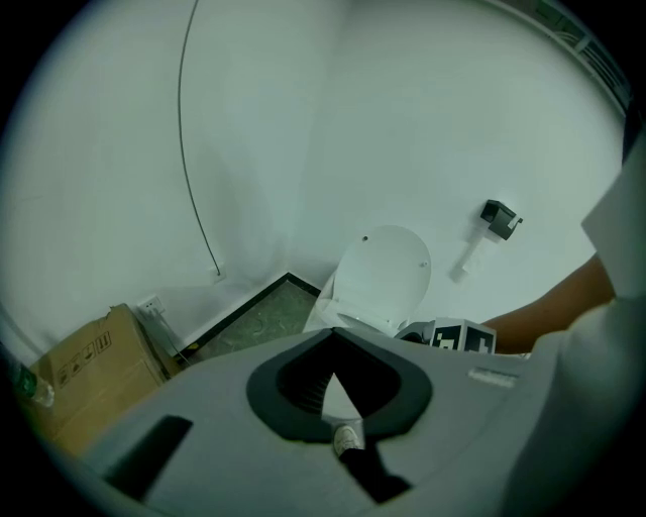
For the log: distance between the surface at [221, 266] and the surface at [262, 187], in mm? 436mm
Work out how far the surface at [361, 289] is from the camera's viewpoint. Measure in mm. 619mm
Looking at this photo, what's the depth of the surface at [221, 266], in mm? 657mm
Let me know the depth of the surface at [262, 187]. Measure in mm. 683mm
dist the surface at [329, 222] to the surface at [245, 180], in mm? 527mm
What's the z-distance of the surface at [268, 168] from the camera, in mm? 655mm
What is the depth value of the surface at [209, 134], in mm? 352mm
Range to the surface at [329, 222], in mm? 932mm
